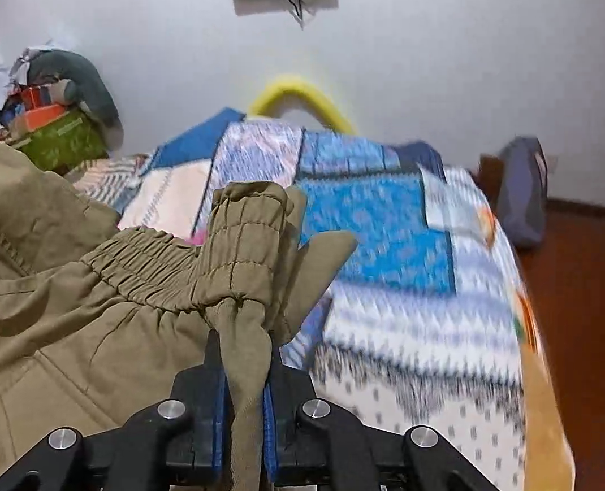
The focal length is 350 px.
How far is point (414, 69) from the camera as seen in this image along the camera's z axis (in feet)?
4.097

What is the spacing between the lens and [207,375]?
0.092 meters

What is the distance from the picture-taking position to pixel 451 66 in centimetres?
120.7

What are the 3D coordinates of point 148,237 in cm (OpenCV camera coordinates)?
(-9.6, -0.5, 20.4)

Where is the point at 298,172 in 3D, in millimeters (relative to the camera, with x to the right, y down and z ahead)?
(-5, -138, 648)

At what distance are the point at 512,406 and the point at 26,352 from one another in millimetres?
396

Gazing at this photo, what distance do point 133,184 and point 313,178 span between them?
405mm

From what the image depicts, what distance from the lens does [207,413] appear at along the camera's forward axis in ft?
0.253

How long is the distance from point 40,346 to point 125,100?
1672mm

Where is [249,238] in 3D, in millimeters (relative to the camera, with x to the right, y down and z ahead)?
(-20, -3, 131)

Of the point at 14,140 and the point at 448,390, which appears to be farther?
the point at 14,140

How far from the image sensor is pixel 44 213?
0.201m

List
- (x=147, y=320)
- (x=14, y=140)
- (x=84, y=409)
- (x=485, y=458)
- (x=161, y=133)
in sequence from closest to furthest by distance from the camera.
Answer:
1. (x=84, y=409)
2. (x=147, y=320)
3. (x=485, y=458)
4. (x=14, y=140)
5. (x=161, y=133)

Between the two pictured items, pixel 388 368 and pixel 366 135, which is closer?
pixel 388 368

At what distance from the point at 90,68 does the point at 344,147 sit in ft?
4.464

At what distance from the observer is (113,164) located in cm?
99.5

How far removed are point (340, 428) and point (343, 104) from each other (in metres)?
1.471

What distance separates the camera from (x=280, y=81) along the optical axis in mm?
1358

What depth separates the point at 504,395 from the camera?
27.8 cm

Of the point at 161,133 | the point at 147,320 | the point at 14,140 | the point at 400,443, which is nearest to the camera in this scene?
the point at 400,443

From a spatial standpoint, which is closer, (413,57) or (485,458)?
(485,458)

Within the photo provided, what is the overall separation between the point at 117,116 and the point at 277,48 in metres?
0.848

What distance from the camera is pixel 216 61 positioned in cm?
132.2
